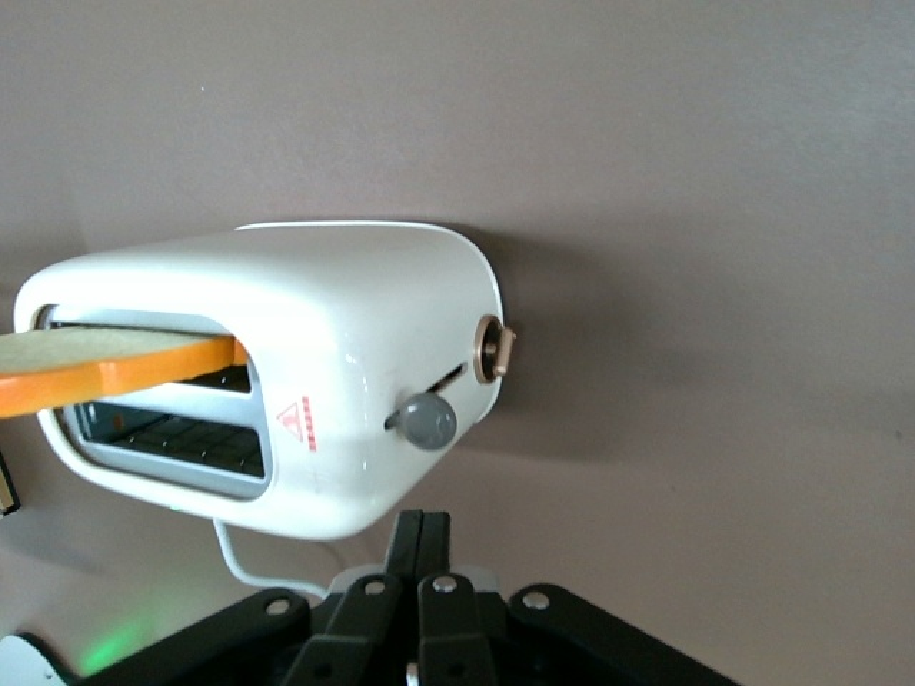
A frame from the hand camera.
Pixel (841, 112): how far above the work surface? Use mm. 0 millimeters
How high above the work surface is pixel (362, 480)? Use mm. 155 millimeters
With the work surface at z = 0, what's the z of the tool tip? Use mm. 205 millimeters
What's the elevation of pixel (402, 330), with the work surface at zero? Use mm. 123 millimeters
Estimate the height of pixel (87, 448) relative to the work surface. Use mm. 158 millimeters
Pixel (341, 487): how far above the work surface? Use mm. 159 millimeters
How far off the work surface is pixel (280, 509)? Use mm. 161 millimeters
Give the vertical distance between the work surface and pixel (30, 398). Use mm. 223 millimeters
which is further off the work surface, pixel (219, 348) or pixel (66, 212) pixel (219, 348)
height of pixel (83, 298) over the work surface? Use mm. 163 millimeters
